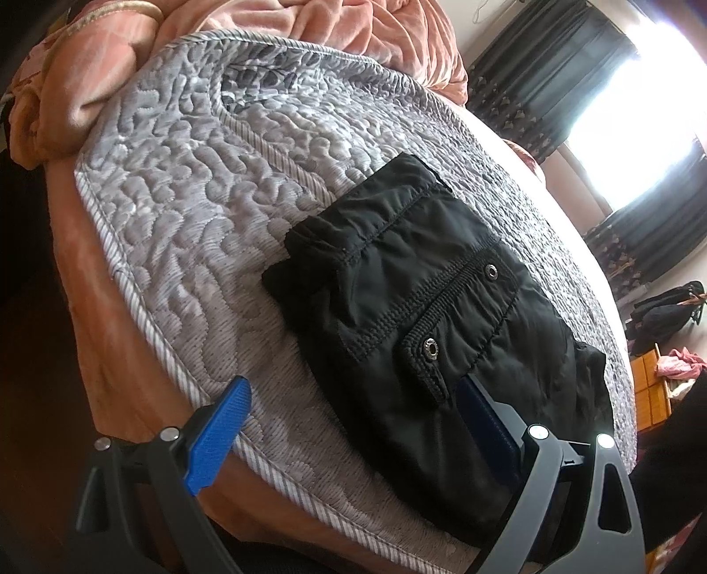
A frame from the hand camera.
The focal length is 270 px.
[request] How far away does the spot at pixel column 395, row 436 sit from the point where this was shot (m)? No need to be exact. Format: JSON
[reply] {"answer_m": 0.11}
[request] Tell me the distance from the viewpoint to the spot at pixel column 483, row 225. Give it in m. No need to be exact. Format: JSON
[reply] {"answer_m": 0.19}
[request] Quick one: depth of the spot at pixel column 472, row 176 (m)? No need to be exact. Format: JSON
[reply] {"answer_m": 0.37}
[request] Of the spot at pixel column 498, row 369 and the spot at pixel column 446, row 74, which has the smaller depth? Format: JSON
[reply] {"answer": "spot at pixel column 498, row 369"}
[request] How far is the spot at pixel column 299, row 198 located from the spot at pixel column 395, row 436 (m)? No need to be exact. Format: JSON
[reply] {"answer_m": 0.16}
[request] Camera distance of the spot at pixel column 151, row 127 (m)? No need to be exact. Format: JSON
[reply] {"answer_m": 0.14}
